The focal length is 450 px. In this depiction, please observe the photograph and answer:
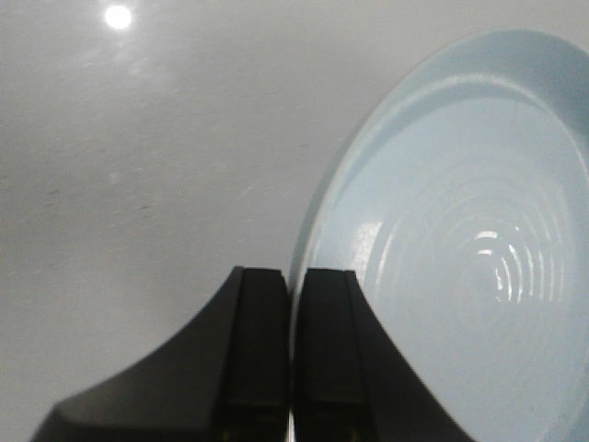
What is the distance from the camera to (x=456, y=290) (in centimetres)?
15.9

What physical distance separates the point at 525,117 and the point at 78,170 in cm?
19.1

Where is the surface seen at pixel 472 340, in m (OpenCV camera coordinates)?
(0.064, 0.050, 0.163)

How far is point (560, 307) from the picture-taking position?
7.21 inches

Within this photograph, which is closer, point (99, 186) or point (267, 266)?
point (99, 186)

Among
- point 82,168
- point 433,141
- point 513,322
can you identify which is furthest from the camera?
point 82,168

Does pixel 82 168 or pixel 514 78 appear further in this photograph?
pixel 82 168

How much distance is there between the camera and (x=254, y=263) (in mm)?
232

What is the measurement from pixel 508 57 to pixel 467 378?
0.368 feet

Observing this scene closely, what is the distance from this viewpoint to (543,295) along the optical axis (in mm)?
179

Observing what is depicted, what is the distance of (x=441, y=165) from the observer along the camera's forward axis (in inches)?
5.98

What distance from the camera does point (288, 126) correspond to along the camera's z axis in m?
0.24

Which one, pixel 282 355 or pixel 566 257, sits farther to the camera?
pixel 566 257

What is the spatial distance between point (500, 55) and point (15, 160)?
202 millimetres

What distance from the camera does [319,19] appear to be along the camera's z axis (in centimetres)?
25.8

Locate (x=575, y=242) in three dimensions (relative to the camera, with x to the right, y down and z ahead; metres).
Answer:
(0.114, 0.017, 0.185)

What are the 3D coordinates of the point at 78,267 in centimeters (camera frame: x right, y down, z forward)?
(-9.8, 3.0, 20.7)

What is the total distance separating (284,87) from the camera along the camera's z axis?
0.25m

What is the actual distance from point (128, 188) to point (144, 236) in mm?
24

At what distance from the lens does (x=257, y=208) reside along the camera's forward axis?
0.23 m

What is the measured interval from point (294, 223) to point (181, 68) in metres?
0.10

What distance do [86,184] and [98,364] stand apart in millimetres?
82

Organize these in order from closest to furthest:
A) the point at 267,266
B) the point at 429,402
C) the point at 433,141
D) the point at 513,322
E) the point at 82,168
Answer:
1. the point at 429,402
2. the point at 433,141
3. the point at 513,322
4. the point at 82,168
5. the point at 267,266
